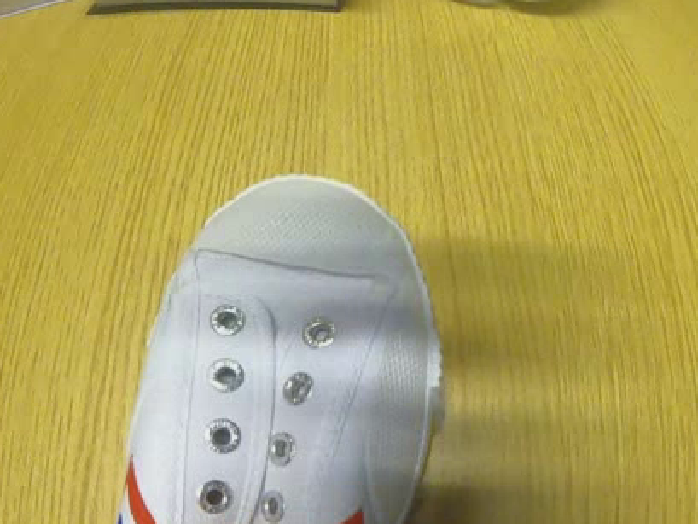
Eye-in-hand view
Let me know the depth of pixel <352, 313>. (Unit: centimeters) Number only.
15

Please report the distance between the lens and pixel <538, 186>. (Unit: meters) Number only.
0.23

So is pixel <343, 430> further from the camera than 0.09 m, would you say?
Yes

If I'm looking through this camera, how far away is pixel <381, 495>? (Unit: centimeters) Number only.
13

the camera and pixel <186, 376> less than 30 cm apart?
Yes

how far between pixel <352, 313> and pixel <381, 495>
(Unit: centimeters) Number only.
6

